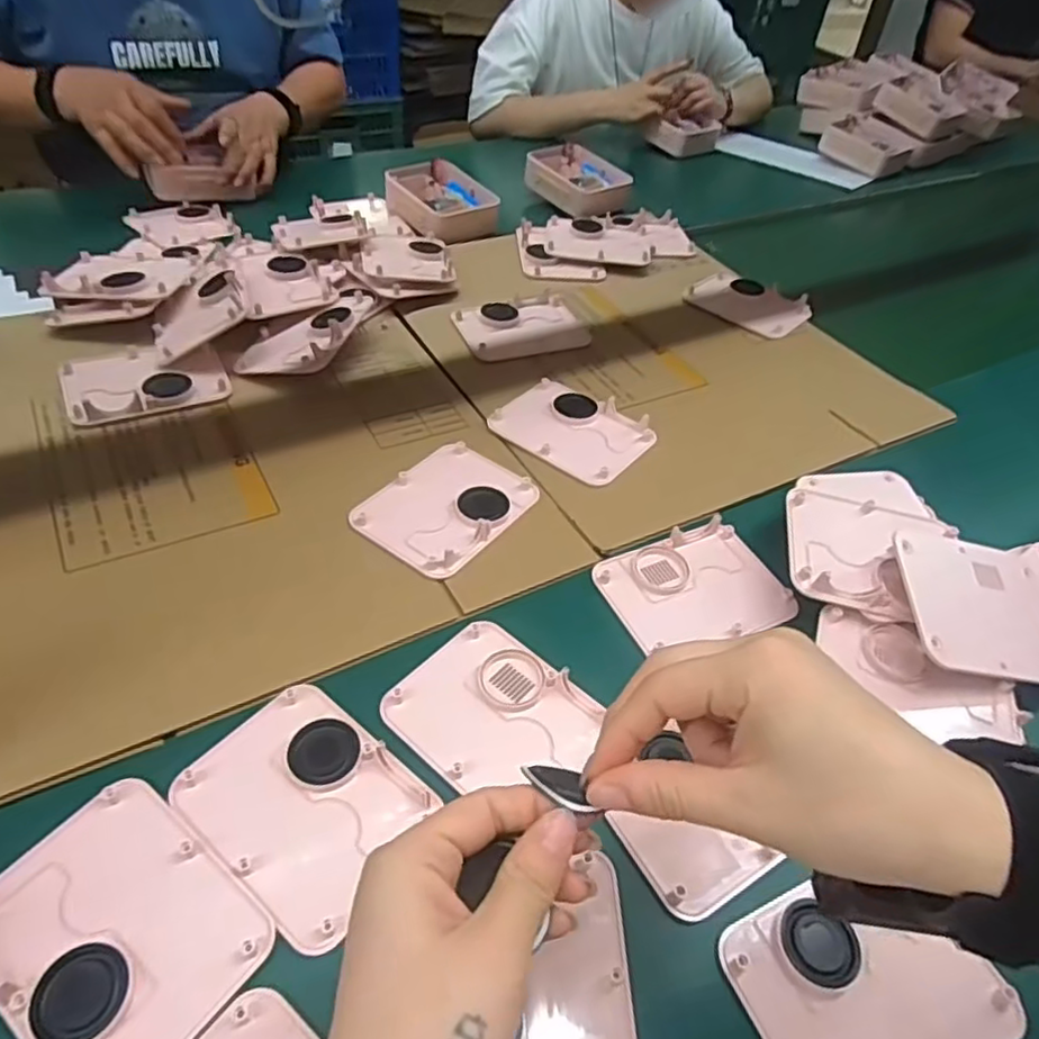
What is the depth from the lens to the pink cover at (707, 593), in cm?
51.8
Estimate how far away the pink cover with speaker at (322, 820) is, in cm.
38.8
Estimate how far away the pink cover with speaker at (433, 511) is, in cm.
54.8
